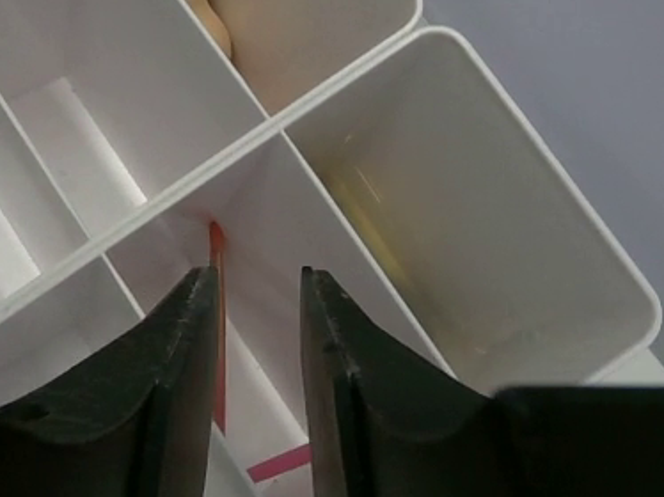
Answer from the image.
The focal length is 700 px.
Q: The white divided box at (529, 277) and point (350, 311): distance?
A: 104 millimetres.
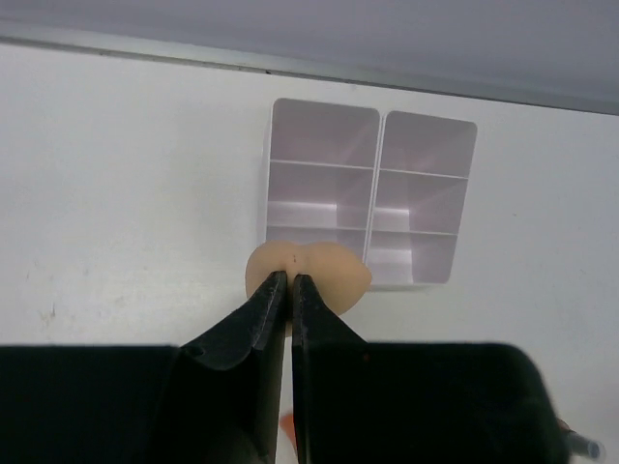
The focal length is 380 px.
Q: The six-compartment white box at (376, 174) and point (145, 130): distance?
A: 259 millimetres.
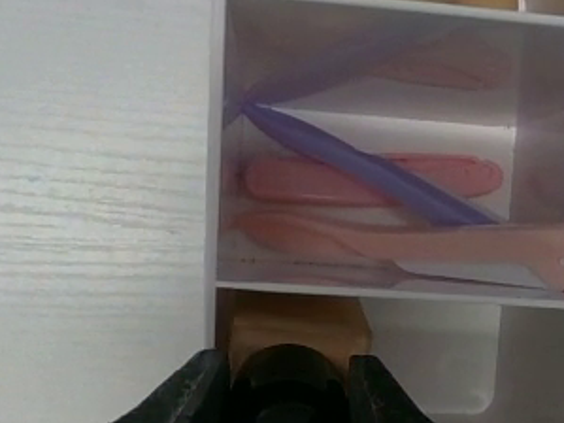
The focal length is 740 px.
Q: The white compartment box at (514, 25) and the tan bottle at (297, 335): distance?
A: 71 millimetres.
